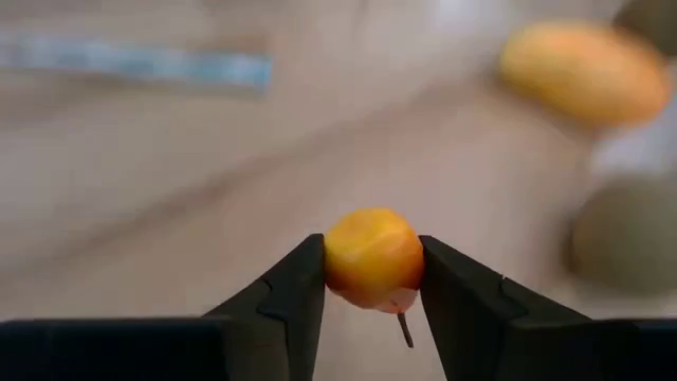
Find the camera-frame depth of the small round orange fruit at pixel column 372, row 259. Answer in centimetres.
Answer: about 8.8 centimetres
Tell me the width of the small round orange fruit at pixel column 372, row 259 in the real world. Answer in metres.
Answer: about 0.028 metres
